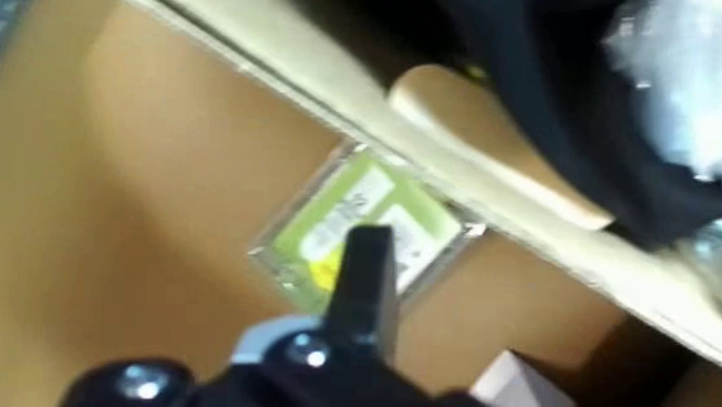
<question>Determine whether point (554, 129) is located at a distance greater than 80 centimetres from the camera. Reply YES or NO.</question>
<answer>NO</answer>
<question>Determine whether point (309, 363) is located at a distance greater than 6 centimetres from the camera. Reply YES or NO.</question>
<answer>YES</answer>
<question>Determine whether point (577, 361) is located at a distance greater than 90 centimetres from the camera. Reply YES or NO.</question>
<answer>NO</answer>
<question>Determine whether point (303, 63) is located at a distance greater than 17 centimetres from the camera. Reply YES or NO.</question>
<answer>YES</answer>
